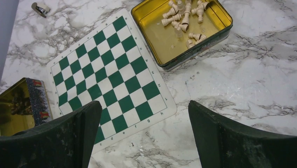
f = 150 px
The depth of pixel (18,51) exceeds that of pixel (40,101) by 122mm.
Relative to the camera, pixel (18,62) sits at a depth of 569mm.
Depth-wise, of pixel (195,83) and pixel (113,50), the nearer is pixel (195,83).
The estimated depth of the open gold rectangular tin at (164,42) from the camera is 382mm.
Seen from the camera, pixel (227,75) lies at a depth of 326mm.
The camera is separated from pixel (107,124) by 400mm.
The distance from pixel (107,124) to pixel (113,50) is 204mm.
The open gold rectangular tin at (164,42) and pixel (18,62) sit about 567mm from each other.
